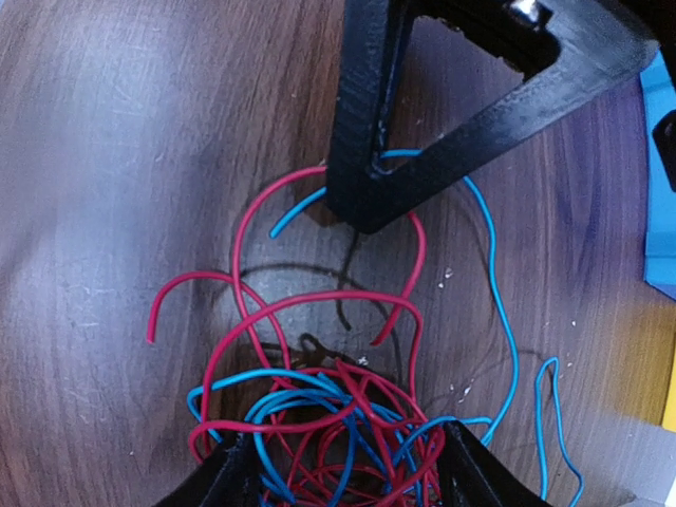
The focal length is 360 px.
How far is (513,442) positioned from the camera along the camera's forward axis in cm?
14.3

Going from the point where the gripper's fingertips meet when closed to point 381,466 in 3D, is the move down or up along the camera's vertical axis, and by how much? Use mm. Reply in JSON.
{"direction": "down", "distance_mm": 19}

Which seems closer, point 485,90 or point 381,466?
point 381,466

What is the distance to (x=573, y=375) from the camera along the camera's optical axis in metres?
0.16

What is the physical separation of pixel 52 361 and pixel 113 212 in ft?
0.17

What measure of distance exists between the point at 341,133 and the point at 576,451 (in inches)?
8.87

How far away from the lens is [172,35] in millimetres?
93

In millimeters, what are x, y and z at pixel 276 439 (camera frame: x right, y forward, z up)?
(-22, 104, -61)

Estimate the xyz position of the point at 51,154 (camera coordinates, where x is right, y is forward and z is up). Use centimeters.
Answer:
(-8.8, 8.1, 2.9)

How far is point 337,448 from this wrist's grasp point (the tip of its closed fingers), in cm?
2.4

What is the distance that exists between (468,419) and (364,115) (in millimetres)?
123

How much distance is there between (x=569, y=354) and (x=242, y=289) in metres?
0.16

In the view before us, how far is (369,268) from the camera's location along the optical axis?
11.6cm

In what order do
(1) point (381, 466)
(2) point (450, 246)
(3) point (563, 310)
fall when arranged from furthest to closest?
(3) point (563, 310), (2) point (450, 246), (1) point (381, 466)

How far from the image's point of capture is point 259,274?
0.10m

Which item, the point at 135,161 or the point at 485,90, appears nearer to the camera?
the point at 135,161

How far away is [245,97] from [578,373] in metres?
0.20

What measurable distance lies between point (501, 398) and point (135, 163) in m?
0.17

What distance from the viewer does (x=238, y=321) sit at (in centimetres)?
10.2

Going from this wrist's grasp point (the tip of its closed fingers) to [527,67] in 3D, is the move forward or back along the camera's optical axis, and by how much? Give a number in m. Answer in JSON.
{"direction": "back", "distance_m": 0.020}

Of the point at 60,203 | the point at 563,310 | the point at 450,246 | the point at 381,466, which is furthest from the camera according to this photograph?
the point at 563,310

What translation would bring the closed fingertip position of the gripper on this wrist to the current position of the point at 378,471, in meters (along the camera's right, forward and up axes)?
(0.011, 0.018, -0.024)

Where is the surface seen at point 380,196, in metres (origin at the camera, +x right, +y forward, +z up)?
(0.009, 0.083, 0.013)

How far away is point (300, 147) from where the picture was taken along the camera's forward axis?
0.11 m

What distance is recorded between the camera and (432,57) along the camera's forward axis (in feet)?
0.41

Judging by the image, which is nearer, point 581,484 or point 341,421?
point 341,421

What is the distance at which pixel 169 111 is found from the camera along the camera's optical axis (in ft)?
0.31
